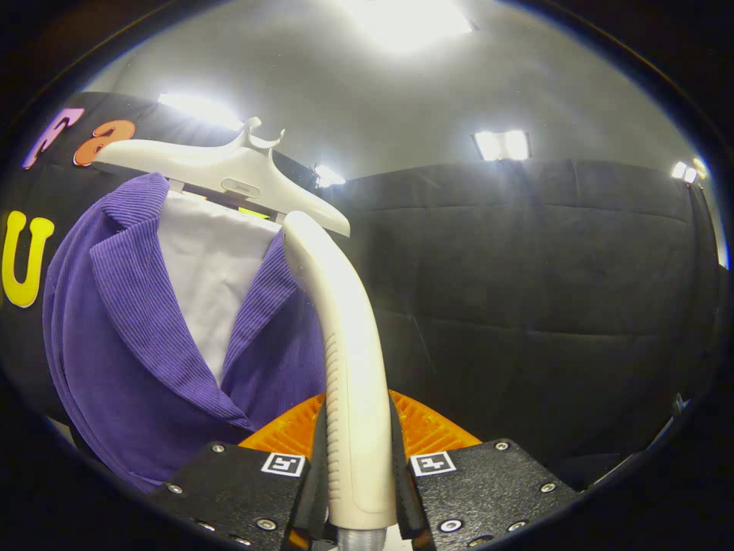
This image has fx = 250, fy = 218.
1. Looking at this photo, what's the depth of the garment steamer at pixel x=344, y=321? Measure in millimeters. Just the number.
122
2. What's the distance to the surface at x=296, y=288 from the camera position? Measure in millimeters. Just the number.
245
3. Measure how far the garment steamer at pixel x=344, y=321 and the white shirt at pixel x=210, y=268 are from each other. Measure in millimeters. Just the number.
165
4. Could you tell me how far apart the surface at x=449, y=381 and the surface at x=427, y=249 really are? Measure in millimeters. Just the number.
430
